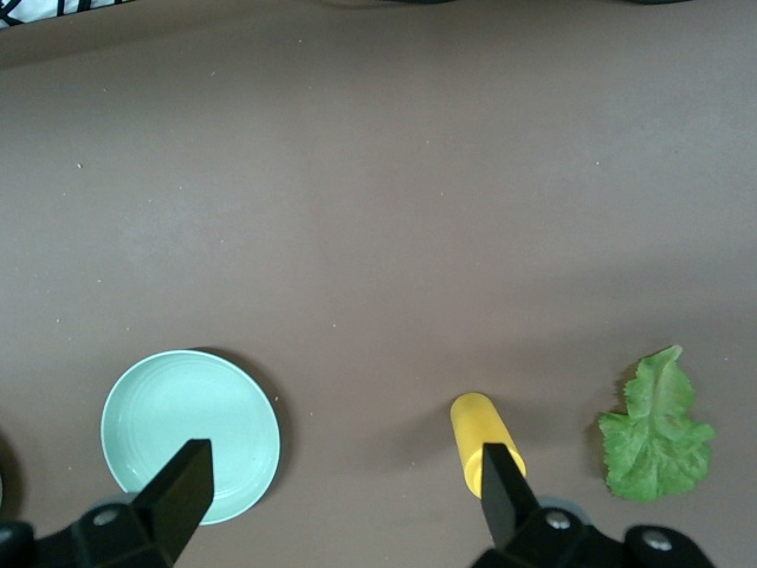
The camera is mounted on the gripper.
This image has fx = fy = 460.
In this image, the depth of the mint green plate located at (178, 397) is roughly 50.6 cm.
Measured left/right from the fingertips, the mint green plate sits 21.2 cm to the left.
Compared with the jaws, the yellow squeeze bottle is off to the right.
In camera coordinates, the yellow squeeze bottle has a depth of 41.6 cm.
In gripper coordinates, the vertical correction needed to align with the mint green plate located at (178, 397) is 10.3 cm down.
